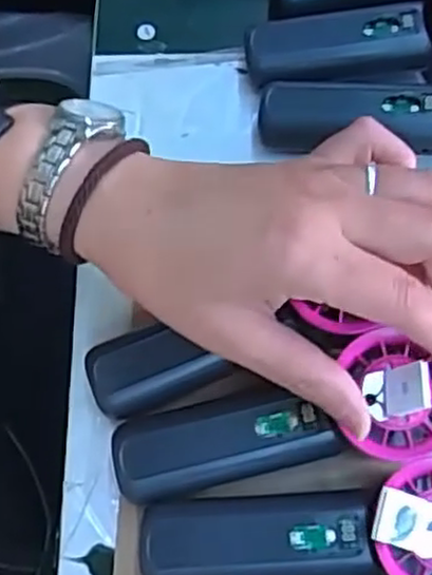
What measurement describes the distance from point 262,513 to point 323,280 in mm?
125

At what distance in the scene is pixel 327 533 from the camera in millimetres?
324

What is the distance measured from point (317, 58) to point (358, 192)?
5.70 inches

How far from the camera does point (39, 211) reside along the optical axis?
0.969ft

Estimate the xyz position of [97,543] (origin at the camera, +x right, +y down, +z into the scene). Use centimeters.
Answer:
(-5.5, 11.9, 35.9)

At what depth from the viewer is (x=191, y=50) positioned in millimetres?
436

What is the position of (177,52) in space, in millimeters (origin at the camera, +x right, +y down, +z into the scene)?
(-23, -141, 436)

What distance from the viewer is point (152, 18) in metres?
0.444

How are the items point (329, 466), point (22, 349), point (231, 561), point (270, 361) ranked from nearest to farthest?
point (270, 361) < point (231, 561) < point (329, 466) < point (22, 349)

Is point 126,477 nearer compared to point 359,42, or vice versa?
point 126,477

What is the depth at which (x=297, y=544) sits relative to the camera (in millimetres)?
324

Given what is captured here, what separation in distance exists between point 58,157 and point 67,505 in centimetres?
17.2

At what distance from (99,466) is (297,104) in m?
0.211

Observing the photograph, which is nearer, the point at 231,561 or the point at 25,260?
the point at 231,561

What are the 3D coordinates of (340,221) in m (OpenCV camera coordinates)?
(0.046, -0.025, 0.273)

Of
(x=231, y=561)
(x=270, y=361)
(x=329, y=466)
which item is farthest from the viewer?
(x=329, y=466)

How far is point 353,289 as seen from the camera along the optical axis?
265 mm

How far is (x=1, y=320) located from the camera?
40.9 centimetres

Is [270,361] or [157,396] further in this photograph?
[157,396]

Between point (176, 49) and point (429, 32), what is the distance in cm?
14.8

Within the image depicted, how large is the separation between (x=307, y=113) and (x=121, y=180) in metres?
0.137

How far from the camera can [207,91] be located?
435mm

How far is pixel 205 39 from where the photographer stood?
17.22 inches
